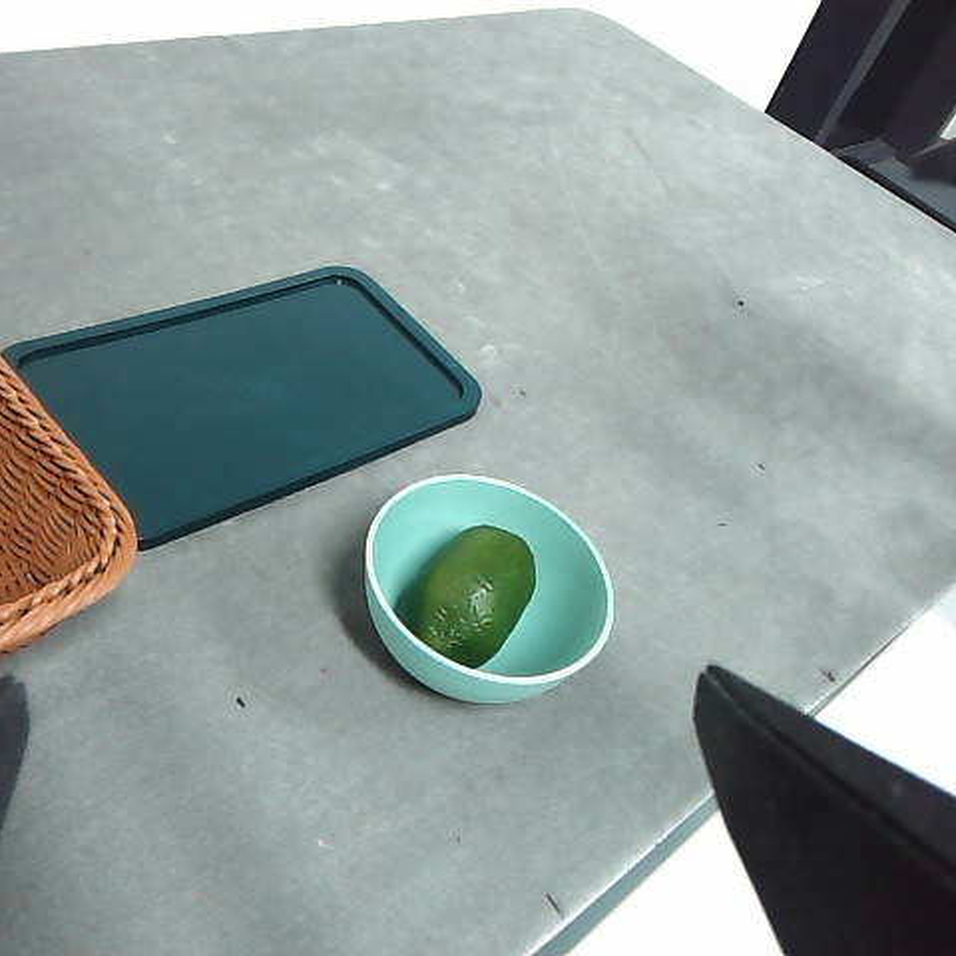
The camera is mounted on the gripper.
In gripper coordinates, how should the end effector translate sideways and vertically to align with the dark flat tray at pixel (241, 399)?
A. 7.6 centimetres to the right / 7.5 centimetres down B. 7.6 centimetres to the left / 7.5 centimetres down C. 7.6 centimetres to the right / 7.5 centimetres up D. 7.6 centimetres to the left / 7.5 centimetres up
B
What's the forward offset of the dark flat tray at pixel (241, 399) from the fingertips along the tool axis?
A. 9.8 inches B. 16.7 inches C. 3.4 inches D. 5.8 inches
B
